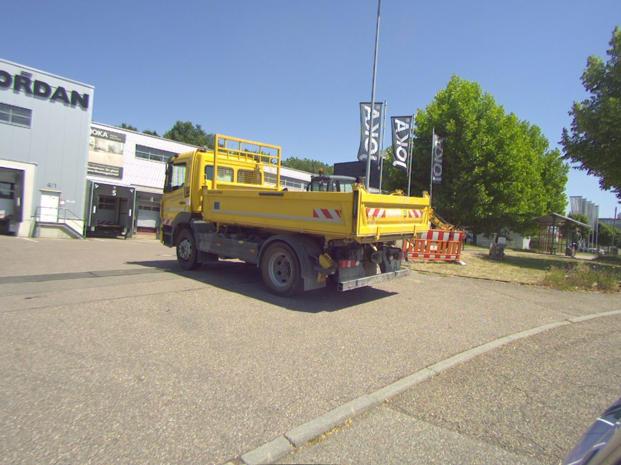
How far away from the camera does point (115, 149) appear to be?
34.8 m

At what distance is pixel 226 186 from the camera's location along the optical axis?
28.6ft

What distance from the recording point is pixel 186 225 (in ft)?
31.8

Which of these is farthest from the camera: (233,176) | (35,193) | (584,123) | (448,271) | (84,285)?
(35,193)

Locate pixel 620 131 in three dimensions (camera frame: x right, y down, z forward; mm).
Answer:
(10433, -3263, 13242)

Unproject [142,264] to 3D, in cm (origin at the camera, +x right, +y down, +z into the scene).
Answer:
(-407, 74, 920)

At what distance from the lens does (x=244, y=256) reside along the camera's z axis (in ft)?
24.7

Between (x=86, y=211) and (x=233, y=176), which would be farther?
(x=86, y=211)

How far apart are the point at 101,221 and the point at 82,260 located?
2540cm

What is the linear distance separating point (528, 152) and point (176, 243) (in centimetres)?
2629

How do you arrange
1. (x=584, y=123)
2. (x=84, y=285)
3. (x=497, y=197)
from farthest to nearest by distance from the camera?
(x=497, y=197) → (x=584, y=123) → (x=84, y=285)

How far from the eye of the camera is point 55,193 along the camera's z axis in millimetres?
27547

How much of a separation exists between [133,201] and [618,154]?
3206 centimetres

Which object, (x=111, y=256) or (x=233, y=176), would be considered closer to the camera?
(x=233, y=176)

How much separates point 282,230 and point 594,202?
2664 inches

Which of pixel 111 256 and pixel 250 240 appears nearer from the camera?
pixel 250 240

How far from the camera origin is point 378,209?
6151 millimetres

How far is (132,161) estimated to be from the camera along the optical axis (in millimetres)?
35962

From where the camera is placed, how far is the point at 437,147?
2413 centimetres

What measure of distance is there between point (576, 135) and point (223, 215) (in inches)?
532

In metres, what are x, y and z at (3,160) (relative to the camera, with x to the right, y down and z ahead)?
(-20.57, -4.65, 25.19)

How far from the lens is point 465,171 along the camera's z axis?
23.0 m

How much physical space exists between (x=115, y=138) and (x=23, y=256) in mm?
28024
